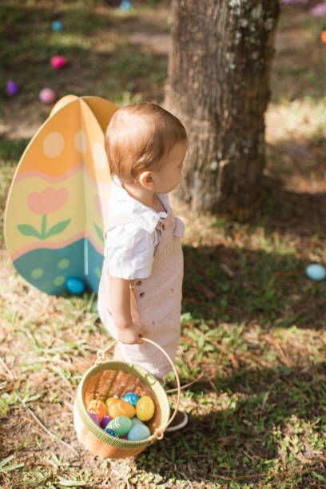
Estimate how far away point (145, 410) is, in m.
2.066
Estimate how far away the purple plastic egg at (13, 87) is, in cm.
422.3
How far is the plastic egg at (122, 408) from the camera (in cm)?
208.6
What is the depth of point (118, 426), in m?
2.000
